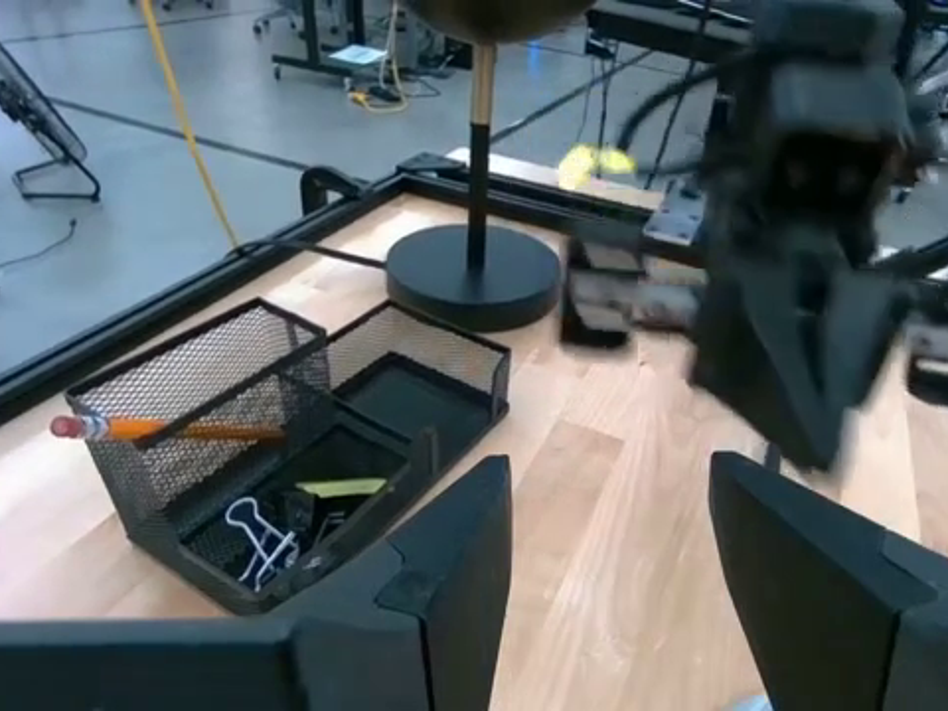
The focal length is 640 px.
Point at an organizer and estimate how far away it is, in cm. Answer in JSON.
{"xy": [374, 397], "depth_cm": 43.8}
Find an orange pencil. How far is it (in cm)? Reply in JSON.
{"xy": [76, 427], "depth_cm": 22.4}
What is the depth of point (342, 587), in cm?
6.3
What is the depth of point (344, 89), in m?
4.203
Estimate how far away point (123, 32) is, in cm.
484.3
